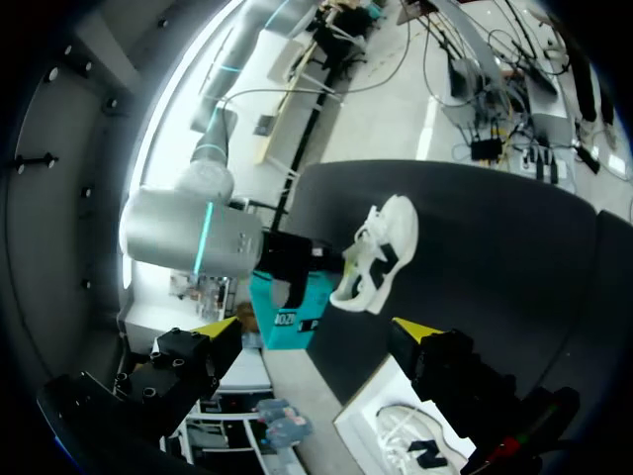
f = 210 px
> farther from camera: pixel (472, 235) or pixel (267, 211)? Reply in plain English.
Comparing pixel (267, 211) and pixel (472, 235), the more distant object is pixel (267, 211).
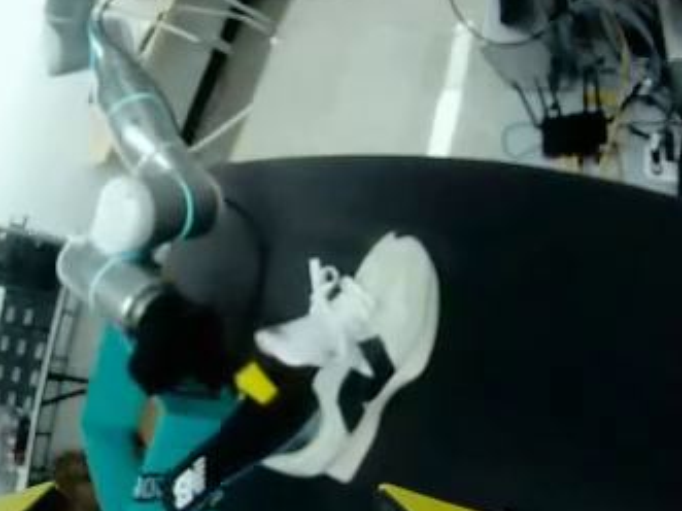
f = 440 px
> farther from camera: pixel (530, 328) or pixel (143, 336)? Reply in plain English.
Comparing pixel (143, 336) and pixel (530, 328), the more distant object is pixel (143, 336).
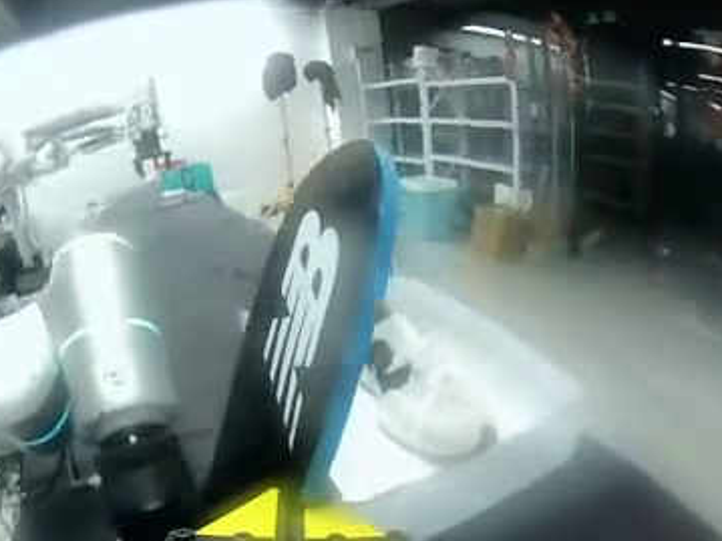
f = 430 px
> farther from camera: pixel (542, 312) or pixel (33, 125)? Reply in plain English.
Comparing pixel (33, 125) and pixel (542, 312), the more distant object is pixel (542, 312).
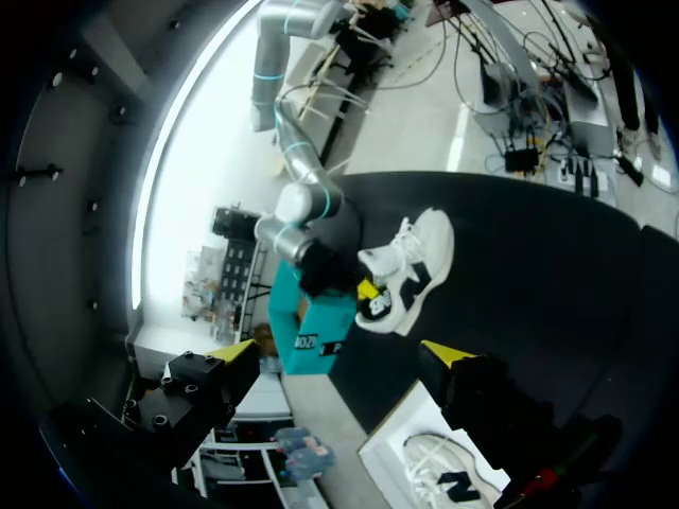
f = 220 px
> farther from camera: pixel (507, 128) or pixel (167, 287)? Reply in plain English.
Comparing pixel (167, 287) and pixel (507, 128), the more distant object is pixel (167, 287).
